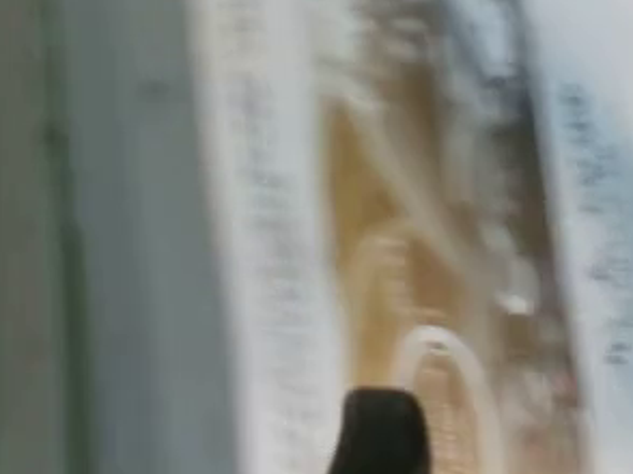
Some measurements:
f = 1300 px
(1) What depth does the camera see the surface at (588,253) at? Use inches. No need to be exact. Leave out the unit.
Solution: 13
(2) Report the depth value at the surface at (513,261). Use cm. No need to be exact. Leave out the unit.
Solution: 29
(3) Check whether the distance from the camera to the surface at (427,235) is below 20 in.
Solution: Yes
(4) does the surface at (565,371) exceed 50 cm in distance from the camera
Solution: No
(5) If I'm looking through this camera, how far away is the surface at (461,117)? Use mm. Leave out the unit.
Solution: 287
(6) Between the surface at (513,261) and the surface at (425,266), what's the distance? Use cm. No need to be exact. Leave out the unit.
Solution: 4
